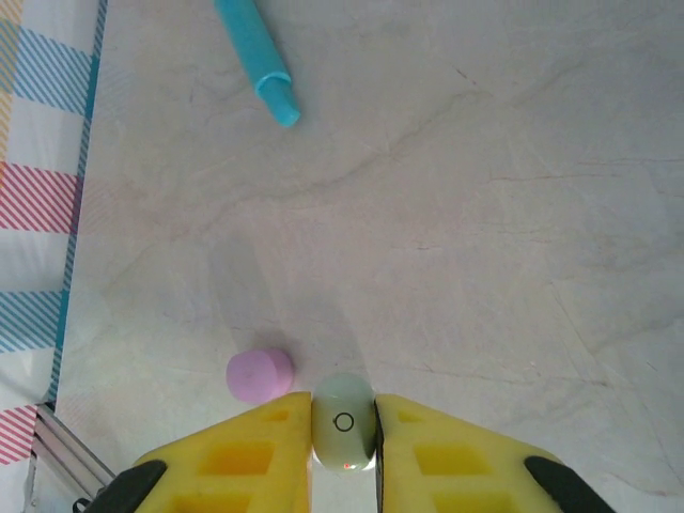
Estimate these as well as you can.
Prompt: Depth to the point at <44, 438>, please.
A. 89 centimeters
B. 189 centimeters
C. 130 centimeters
D. 61 centimeters
Response: D. 61 centimeters

Prompt: Please report the distance between the lens and the point at <191, 376>.
A. 151 centimeters
B. 79 centimeters
C. 22 centimeters
D. 42 centimeters
Response: D. 42 centimeters

Prompt: Give the depth of the point at <455, 449> relative to the camera.
A. 7 centimeters
B. 13 centimeters
Response: A. 7 centimeters

Prompt: Compute the depth of the point at <291, 428> in camera coordinates.
A. 7 centimeters
B. 5 centimeters
C. 11 centimeters
D. 17 centimeters
Response: A. 7 centimeters

